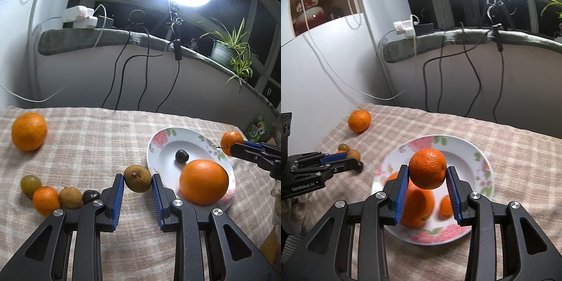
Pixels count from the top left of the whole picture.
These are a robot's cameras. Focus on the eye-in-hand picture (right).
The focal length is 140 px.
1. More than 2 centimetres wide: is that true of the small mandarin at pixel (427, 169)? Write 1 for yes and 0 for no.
1
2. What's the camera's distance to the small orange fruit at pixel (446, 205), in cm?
Roughly 15.9 centimetres
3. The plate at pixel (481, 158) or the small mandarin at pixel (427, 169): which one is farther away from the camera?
The plate
